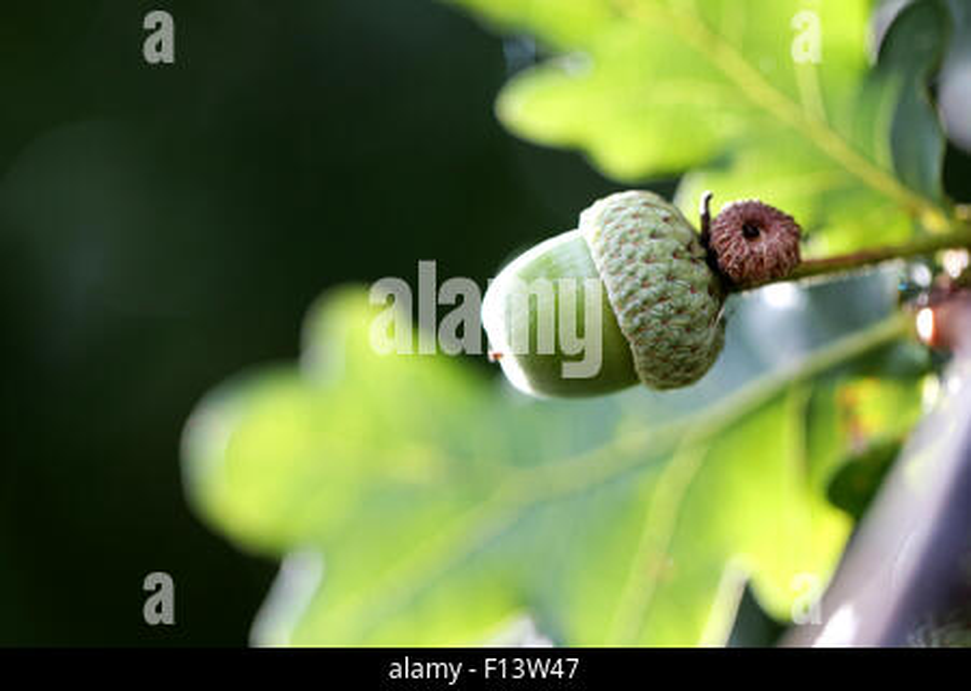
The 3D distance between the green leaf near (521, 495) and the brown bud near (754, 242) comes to 0.061 metres.
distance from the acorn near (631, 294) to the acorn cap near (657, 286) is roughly 0.003 metres
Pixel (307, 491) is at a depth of 0.230 metres.
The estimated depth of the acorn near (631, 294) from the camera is 0.187 metres.
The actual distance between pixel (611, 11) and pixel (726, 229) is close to 0.042 metres.
